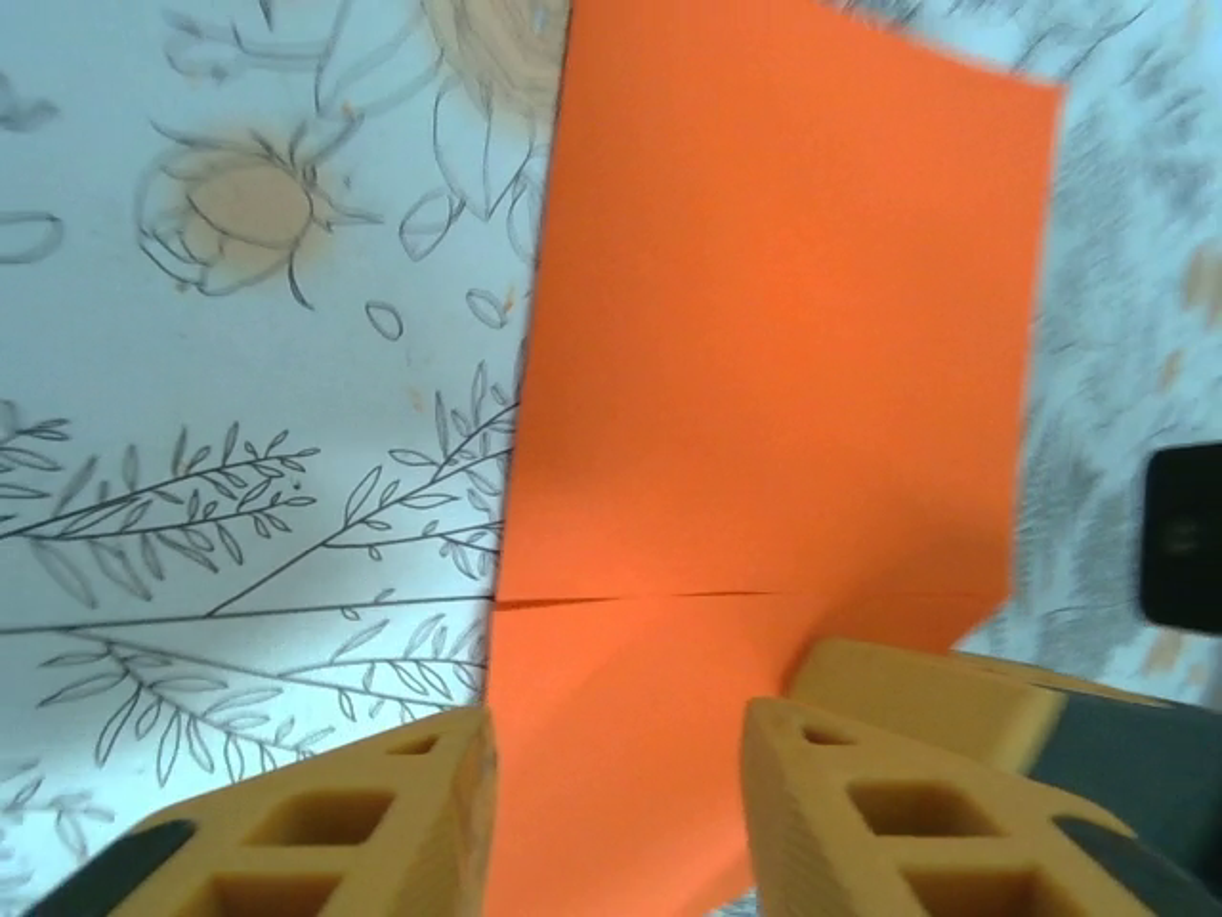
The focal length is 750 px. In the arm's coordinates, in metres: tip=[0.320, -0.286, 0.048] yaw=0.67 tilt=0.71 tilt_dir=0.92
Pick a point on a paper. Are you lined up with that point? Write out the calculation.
Paper: at (787, 285)
Spot straight below the gripper: (469, 627)
Offset right in the picture ≈ 0.069 m
Offset up in the picture ≈ 0.051 m
Picture right, in the arm's axes = (cos(yaw), sin(yaw)) = (cos(0.67), sin(0.67)) = (0.784, 0.621)
Picture up, in the arm's axes = (-sin(yaw), cos(yaw)) = (-0.621, 0.784)
Move = offset right × picture right + offset up × picture up = 0.069 × (0.784, 0.621) + 0.051 × (-0.621, 0.784) = (0.022, 0.083) m
Goal = tip + move = (0.320, -0.286) + (0.022, 0.083) = (0.342, -0.203) m
Distance to move = √(0.022² + 0.083²) = 0.086 m
Lined up (within 0.02 m)? 0.086 ≥ 0.02, so no
